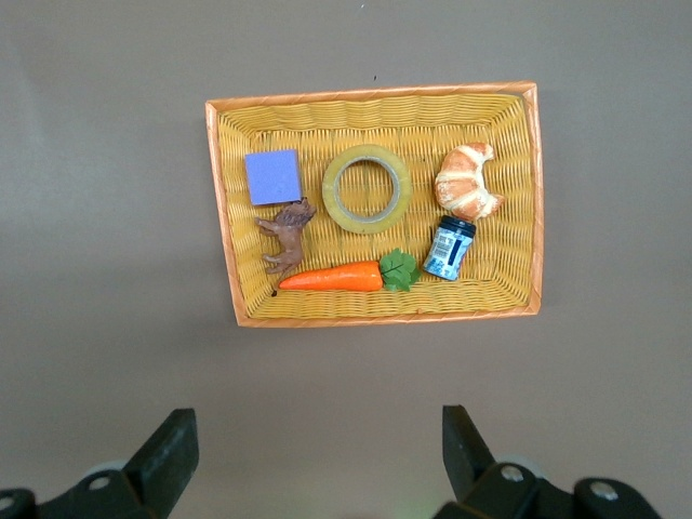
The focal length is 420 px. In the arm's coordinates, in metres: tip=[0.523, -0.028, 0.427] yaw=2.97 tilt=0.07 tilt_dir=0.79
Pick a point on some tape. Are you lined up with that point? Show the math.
Tape: at (359, 224)
Going straight down, the gripper lands at: (349, 251)
Gap right in the picture ≈ 0.014 m
Gap up in the picture ≈ 0.041 m
Picture right, in the arm's axes = (cos(yaw), sin(yaw)) = (cos(2.97), sin(2.97)) = (-0.985, 0.171)
Picture up, in the arm's axes = (-sin(yaw), cos(yaw)) = (-0.171, -0.985)
Move = gap right × picture right + gap up × picture up = 0.014 × (-0.985, 0.171) + 0.041 × (-0.171, -0.985) = (-0.021, -0.038) m
Target = tip + move = (0.523, -0.028) + (-0.021, -0.038) = (0.502, -0.066) m
Length of the move = √((-0.021)² + (-0.038)²) = 0.043 m
Lined up (within 0.02 m)? 0.043 ≥ 0.02, so no
